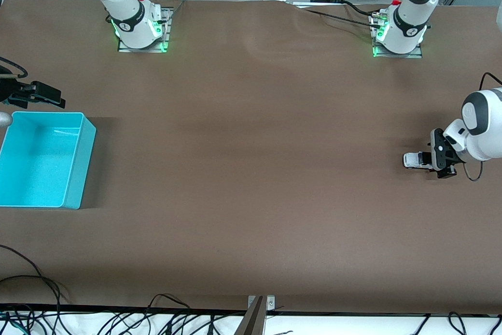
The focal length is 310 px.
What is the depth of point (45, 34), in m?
1.281
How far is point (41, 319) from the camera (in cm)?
95.4
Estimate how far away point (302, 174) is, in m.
1.092
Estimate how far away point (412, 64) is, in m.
1.227
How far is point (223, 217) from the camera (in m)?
1.040
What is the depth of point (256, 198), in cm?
106.4
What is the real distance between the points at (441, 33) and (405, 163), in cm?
60.3
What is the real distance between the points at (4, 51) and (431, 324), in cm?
182.7
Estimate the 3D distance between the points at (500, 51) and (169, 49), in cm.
131.6
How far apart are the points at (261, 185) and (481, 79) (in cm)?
93.7
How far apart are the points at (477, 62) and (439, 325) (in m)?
0.976
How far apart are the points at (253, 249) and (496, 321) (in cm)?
76.7
